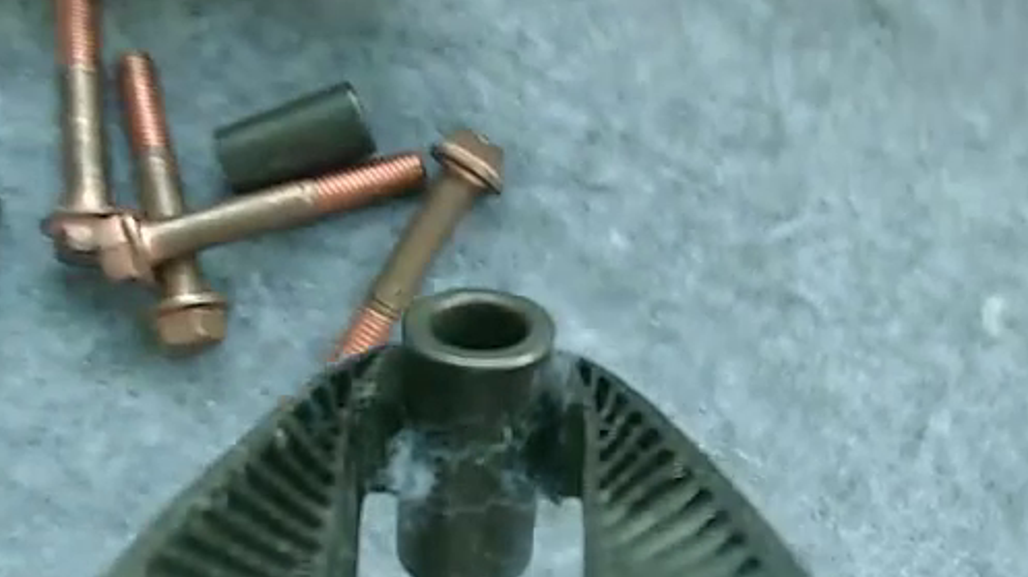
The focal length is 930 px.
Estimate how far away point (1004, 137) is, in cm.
23.7
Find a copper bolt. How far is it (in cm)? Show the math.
Pixel: (135, 247)
Endpoints: (100, 255), (420, 187)
Span in pixels = sqrt((420 - 100)^2 + (255 - 187)^2) = 327 px
Actual span: about 7.2 cm
Depth = focal length * actual span / span in pixels = 930 * 7.2 / 327 = 20.5 cm
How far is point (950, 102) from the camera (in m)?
0.239
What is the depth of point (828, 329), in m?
0.224
